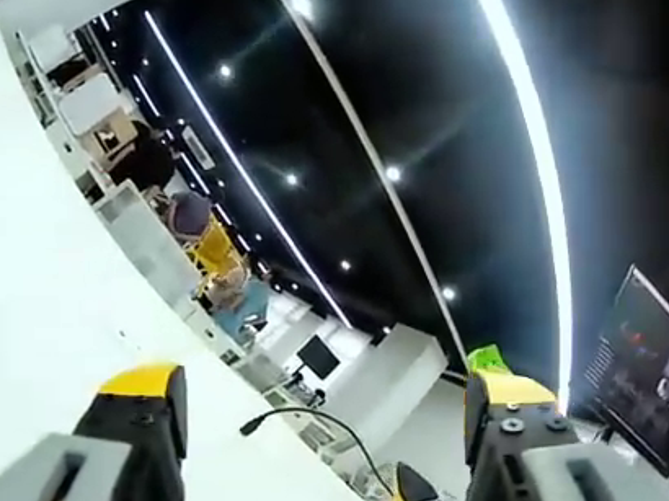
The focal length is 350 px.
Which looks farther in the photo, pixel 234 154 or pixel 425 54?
pixel 234 154

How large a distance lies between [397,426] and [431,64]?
4224 mm

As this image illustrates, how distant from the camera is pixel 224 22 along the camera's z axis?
10.437ft

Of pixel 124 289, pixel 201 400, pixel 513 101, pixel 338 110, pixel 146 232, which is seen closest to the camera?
pixel 201 400

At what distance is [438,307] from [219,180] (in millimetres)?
4159

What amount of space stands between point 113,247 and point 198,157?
5321 mm

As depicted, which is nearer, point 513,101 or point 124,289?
point 124,289

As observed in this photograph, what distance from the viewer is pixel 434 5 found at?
1836 millimetres

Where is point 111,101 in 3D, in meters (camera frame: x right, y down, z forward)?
(-1.439, -0.912, 1.720)

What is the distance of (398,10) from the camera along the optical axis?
79.81 inches

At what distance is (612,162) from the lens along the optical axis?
1.685m

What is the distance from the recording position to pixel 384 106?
281.6 centimetres

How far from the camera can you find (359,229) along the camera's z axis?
429.5cm

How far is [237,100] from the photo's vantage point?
13.475 ft

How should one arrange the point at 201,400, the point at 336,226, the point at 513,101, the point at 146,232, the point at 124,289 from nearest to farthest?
the point at 201,400, the point at 124,289, the point at 146,232, the point at 513,101, the point at 336,226

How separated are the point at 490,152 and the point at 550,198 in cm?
87.2

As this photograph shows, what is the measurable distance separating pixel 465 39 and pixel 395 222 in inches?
86.33

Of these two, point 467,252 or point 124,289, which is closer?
point 124,289

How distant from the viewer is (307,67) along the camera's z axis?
2.999 metres

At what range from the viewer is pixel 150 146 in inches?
109.56

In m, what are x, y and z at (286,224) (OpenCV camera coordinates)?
(-0.782, -0.420, 5.565)

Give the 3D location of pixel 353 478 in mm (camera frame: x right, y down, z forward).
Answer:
(268, 2962, 3720)

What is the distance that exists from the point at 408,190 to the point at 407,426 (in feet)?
12.683
